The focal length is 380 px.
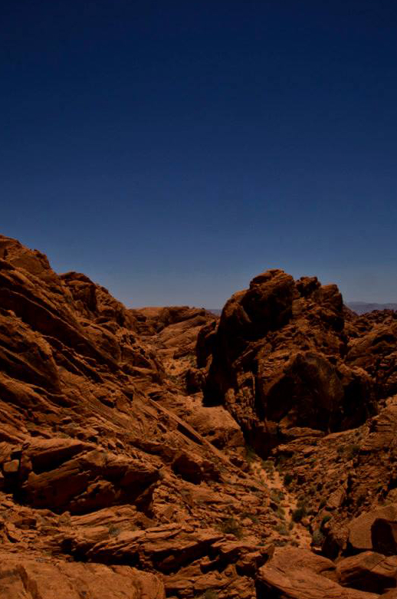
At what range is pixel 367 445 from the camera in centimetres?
1898

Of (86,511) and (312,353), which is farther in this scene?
(312,353)

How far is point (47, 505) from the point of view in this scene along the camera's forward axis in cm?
1246

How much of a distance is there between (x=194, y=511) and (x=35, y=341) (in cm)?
1050

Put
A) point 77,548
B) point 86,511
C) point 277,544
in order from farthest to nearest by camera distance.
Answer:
point 277,544 > point 86,511 > point 77,548

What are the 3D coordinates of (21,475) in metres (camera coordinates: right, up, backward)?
(-5.95, -5.93, -12.49)

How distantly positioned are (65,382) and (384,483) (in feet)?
48.2

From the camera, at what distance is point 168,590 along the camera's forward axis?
1195 centimetres

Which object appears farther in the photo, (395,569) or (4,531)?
(4,531)

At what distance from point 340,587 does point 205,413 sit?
851 inches

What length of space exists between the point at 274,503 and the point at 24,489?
15524 millimetres

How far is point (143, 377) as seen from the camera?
25.1m

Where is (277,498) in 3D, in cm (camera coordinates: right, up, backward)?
(491, -1254, -2391)

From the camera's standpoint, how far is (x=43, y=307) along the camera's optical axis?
60.9 ft

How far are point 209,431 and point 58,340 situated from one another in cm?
1456

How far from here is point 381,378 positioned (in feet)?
99.0

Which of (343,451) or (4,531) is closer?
(4,531)

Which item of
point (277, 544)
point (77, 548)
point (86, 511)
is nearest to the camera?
point (77, 548)

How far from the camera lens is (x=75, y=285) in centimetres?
2576

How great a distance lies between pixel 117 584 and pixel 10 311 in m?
12.5

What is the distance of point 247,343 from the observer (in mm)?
34774

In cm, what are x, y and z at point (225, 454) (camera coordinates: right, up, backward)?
(194, -1118, -2736)

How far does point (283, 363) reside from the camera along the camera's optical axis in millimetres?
31342
